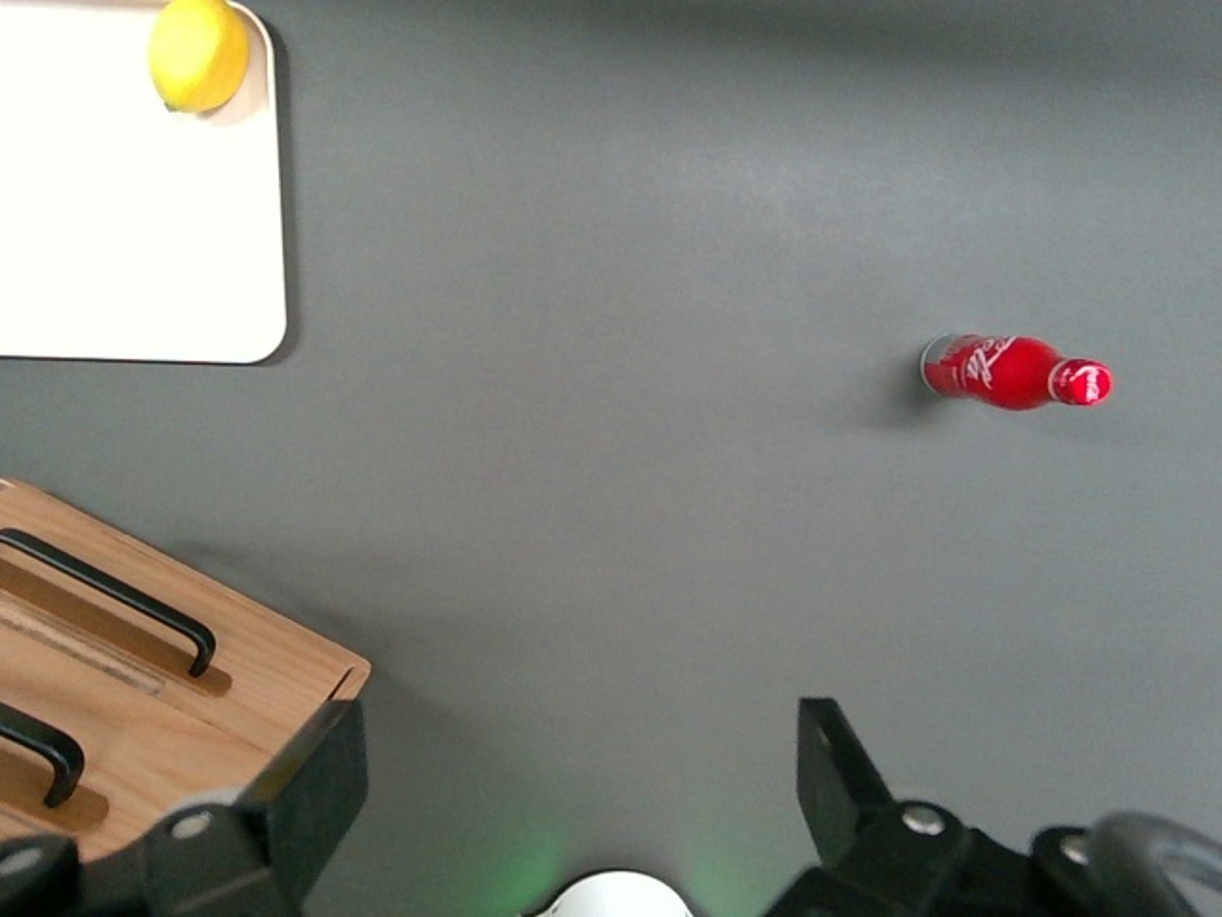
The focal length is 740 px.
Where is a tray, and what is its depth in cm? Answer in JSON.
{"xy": [142, 234], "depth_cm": 56.6}
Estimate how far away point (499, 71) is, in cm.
55.6
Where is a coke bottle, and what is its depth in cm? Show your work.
Position in the image: (1016, 373)
Edges: (1014, 409), (1017, 337)
Size in the image = √((1017 − 1014)² + (409 − 337)²) = 72 px
Physical size ≈ 4.9 cm
Distance from the camera = focal length × physical size / size in the image = 740 × 4.9 / 72 = 50.4 cm
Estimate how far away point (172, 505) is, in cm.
60.3
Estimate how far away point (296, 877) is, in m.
0.110
